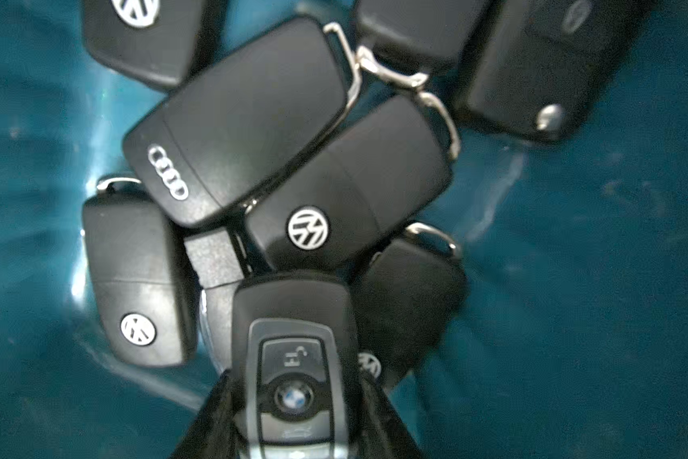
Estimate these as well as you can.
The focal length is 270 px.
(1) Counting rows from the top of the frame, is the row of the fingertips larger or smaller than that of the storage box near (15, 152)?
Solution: Larger.
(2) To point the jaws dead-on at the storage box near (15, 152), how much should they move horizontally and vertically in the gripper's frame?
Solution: 89 mm left and 71 mm up.
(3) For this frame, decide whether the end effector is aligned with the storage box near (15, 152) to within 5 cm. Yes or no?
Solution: No.
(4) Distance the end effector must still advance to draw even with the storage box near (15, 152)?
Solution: 19 mm.
